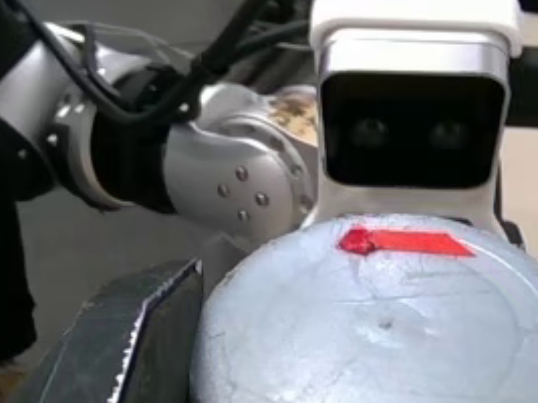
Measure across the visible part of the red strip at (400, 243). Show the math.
Actual size ≈ 1.6 cm
Edges: (343, 239), (468, 248)
Size in pixels = √((468 − 343)² + (248 − 239)²) = 125 px
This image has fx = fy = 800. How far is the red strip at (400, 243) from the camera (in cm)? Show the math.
Distance = focal length × actual size ÷ size in pixels = 800 × 1.6 ÷ 125 = 10.2 cm
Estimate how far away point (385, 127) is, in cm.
18.5
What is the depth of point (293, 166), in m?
0.32
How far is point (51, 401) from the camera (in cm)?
6.6
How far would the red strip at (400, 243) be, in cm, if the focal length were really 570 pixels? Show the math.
Distance = focal length × actual size ÷ size in pixels = 570 × 1.6 ÷ 125 = 7.3 cm
